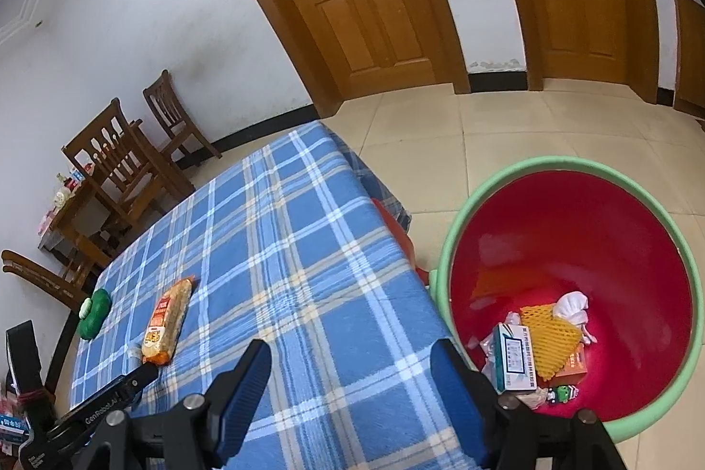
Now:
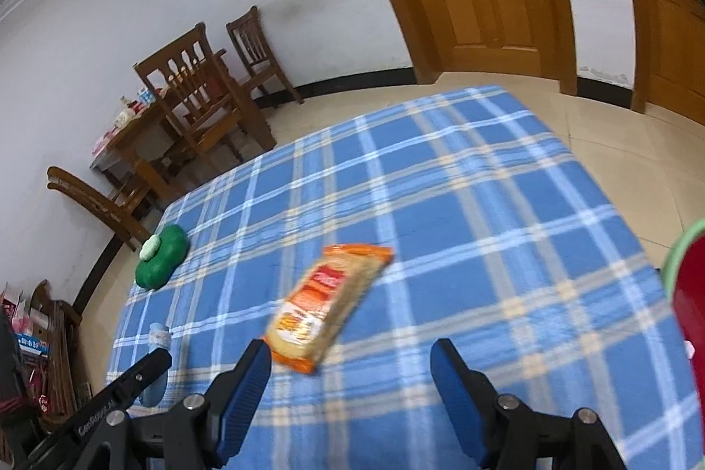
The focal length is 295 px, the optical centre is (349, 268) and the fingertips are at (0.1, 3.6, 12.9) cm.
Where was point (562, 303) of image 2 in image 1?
[294, 288]
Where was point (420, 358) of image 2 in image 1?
[209, 342]
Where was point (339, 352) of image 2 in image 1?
[177, 347]
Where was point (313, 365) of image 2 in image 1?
[168, 357]
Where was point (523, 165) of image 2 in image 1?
[299, 189]
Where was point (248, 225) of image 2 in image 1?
[141, 280]
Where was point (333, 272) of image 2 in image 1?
[165, 299]
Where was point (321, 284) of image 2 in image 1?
[161, 308]
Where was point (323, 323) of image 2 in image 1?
[164, 328]
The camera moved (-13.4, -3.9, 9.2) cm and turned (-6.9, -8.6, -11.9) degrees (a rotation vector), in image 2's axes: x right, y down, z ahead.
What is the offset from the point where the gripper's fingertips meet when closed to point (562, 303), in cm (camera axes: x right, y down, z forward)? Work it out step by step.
In image 1: (294, 288)
Lens distortion: too large to triangulate
Estimated depth ≈ 13.9 cm
Right of the camera ≈ 12.5 cm
Down from the camera ≈ 2.1 cm
From the fingertips = (right, down, depth) - fingertips = (12.5, 2.1, 13.9) - (0.1, 3.6, 12.9) = (12.4, -1.5, 1.0) cm
Would closing now pinch that exact spot? no
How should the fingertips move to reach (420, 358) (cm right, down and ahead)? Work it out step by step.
In image 1: (209, 342)
Lens distortion: too large to triangulate
Estimated depth ≈ 15.9 cm
Right of the camera ≈ 4.0 cm
Down from the camera ≈ 5.1 cm
From the fingertips = (right, down, depth) - fingertips = (4.0, 5.1, 15.9) - (0.1, 3.6, 12.9) = (3.9, 1.5, 3.0) cm
Would closing now pinch that exact spot? no
